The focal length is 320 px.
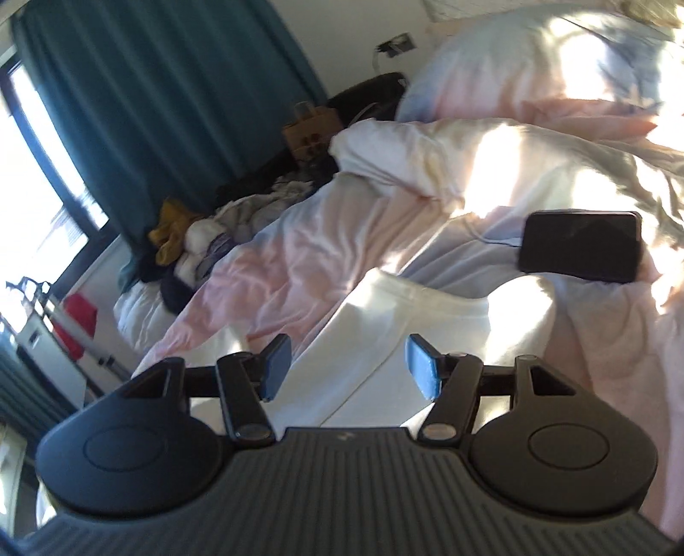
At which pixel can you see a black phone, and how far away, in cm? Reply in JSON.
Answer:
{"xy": [582, 246], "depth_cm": 26.6}

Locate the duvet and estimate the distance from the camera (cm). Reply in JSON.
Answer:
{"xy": [299, 257], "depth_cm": 51.7}

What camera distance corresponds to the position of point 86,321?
3.753 ft

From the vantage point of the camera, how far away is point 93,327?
1195mm

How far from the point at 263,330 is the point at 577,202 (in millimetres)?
436

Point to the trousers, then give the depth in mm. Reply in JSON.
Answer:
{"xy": [411, 317], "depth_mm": 320}

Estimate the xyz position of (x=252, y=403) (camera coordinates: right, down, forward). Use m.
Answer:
(-0.023, 0.032, 0.067)

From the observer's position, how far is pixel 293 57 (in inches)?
63.66

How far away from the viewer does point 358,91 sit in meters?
1.457

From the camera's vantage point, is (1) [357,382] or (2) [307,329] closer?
(1) [357,382]

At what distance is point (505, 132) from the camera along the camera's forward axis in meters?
0.358

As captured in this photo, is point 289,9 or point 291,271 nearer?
point 291,271

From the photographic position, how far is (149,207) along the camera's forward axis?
1.284 metres

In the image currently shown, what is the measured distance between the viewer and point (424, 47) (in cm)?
113.2

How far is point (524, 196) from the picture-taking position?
0.337m

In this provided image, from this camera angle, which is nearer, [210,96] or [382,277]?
[382,277]

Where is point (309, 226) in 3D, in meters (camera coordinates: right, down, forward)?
(-0.069, -0.074, 0.556)

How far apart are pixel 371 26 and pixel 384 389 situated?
1.584m

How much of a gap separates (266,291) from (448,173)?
1.122 ft

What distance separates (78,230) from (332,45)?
1758 mm
